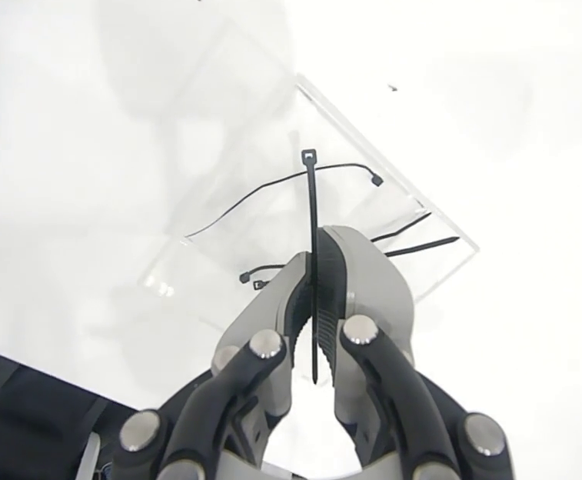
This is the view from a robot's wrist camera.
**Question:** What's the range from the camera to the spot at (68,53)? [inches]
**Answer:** approximately 5.3 inches

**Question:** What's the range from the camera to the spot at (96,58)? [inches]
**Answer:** approximately 5.4 inches

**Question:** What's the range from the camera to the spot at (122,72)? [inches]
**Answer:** approximately 5.4 inches

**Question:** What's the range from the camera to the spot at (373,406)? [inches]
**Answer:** approximately 3.1 inches

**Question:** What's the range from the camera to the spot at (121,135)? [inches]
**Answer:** approximately 5.8 inches

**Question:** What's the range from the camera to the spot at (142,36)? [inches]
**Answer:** approximately 5.2 inches

